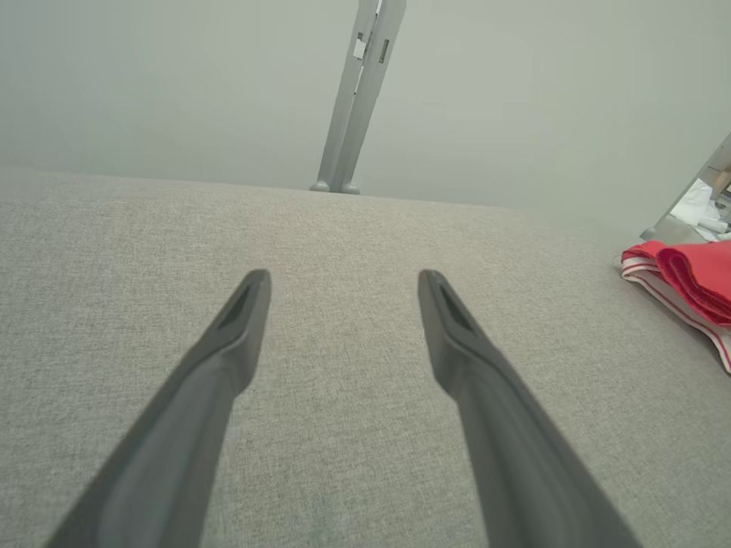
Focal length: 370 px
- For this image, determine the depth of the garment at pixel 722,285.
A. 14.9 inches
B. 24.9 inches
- A
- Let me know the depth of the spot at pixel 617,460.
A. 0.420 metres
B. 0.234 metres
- B
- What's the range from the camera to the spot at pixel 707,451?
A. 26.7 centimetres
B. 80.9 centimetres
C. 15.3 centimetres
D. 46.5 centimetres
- A
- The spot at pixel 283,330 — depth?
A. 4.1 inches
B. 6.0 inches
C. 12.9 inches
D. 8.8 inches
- D
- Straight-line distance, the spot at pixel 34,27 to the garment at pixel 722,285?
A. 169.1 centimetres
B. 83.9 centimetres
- B
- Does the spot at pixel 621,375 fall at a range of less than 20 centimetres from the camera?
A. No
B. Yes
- A
